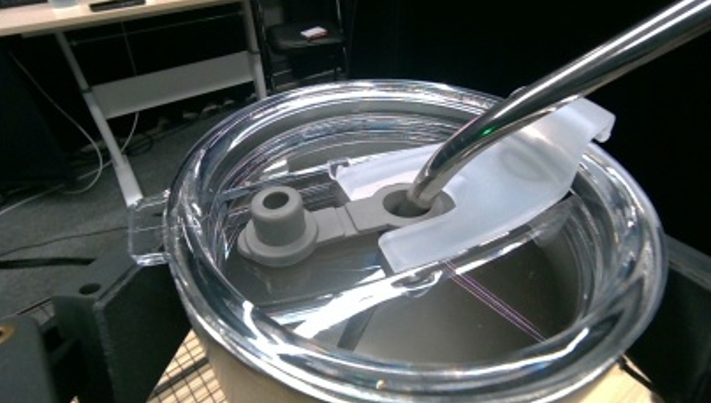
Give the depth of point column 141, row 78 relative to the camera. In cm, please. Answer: approx. 176 cm
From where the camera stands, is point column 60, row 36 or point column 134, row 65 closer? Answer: point column 60, row 36
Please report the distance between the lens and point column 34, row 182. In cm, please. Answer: approx. 157 cm
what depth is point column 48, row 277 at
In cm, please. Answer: approx. 132 cm
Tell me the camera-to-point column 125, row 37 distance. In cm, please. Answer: approx. 167 cm
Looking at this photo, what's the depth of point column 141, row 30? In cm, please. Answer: approx. 170 cm
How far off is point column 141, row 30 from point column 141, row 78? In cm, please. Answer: approx. 21 cm
